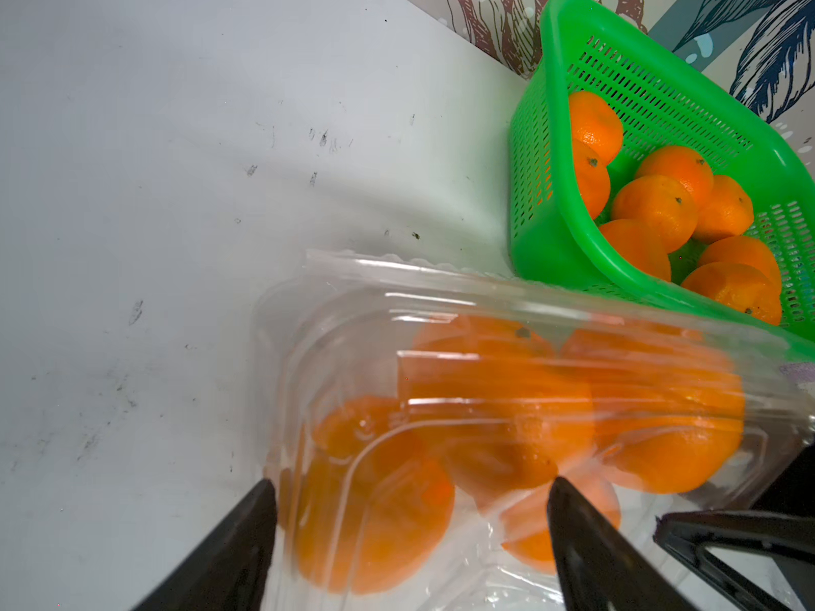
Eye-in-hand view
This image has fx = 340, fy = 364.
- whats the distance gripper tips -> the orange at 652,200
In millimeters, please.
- 345mm
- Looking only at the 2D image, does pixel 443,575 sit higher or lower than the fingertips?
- lower
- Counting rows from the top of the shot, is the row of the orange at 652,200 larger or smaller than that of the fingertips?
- smaller
